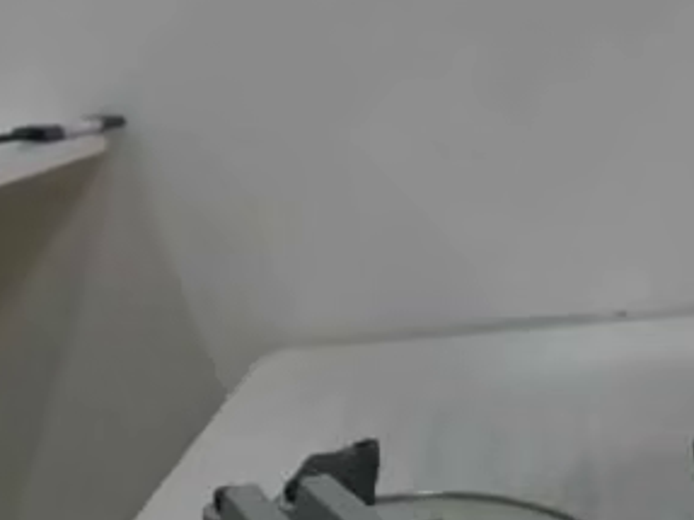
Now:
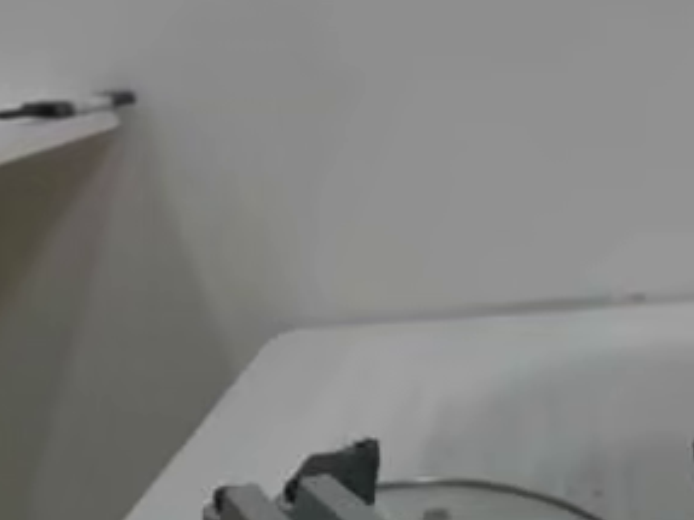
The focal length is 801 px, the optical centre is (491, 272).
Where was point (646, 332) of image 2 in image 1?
[632, 345]
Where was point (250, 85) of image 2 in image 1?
[240, 108]
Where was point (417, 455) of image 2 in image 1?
[409, 469]
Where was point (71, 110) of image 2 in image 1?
[61, 133]
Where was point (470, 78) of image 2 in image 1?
[456, 99]
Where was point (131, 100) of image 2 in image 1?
[120, 123]
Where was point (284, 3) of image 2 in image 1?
[273, 27]
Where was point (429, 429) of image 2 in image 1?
[422, 441]
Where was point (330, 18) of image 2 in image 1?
[318, 41]
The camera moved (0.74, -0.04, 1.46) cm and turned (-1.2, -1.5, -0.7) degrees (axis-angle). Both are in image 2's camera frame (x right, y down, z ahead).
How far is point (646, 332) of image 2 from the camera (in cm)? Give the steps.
Same point in image 1: (632, 345)
Lens distortion: small
Without the rotation = (632, 345) rotated by (1.2, 1.5, 0.7) degrees = (653, 330)
Disparity in x = 653 - 646 = 7 px, too small to triangulate
Depth ≈ 64.1 cm
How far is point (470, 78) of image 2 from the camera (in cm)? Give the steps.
Same point in image 1: (456, 99)
Lens distortion: small
Without the rotation = (456, 99) rotated by (1.2, 1.5, 0.7) degrees = (479, 81)
Disparity in x = 479 - 470 = 9 px, too small to triangulate
Depth ≈ 65.9 cm
